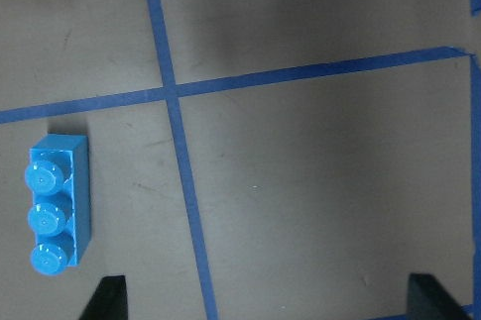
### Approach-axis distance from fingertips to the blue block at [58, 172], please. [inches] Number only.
6.2

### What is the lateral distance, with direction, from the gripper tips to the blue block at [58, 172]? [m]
left 0.135

